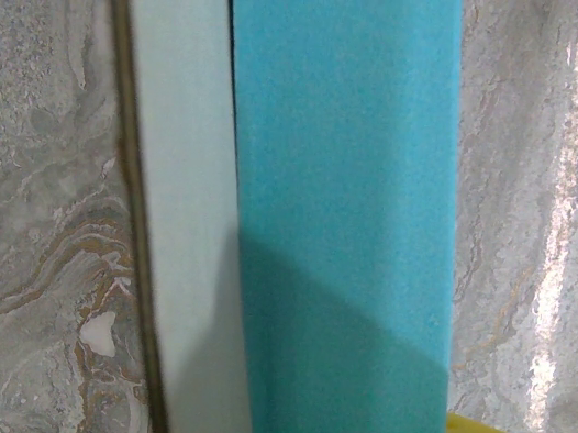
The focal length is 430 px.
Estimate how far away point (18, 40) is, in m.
0.184
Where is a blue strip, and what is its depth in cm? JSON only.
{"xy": [347, 85], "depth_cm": 5.3}
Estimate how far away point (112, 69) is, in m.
0.182
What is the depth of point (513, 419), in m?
0.187
